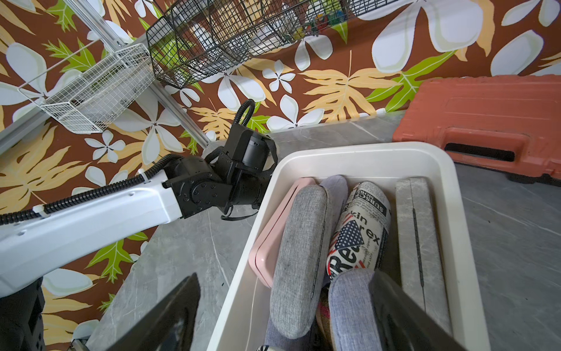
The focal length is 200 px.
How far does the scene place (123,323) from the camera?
1.694 feet

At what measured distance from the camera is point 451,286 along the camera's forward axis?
0.168 metres

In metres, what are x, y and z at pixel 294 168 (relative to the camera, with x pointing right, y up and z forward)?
(0.027, 0.010, 0.334)

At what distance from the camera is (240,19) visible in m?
0.485

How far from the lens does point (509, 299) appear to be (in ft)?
0.832

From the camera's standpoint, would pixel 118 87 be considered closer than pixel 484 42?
No

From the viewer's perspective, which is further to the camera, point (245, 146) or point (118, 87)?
point (118, 87)

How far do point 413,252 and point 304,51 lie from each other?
0.478 m

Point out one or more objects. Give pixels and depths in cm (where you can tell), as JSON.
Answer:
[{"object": "newspaper-print case", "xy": [361, 224], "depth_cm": 24.1}, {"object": "glasses cases", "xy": [300, 242]}]

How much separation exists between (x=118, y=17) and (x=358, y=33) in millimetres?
682

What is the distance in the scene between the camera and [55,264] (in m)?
0.220

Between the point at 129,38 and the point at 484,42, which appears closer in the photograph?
the point at 484,42

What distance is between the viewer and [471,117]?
355 mm

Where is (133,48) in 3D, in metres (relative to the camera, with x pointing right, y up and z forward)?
(-0.444, 0.356, 0.595)

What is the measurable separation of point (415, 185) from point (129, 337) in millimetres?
279

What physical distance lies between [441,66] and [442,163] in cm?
35.2

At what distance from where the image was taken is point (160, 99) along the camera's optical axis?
2.513 feet

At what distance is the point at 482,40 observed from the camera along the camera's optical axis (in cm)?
38.0
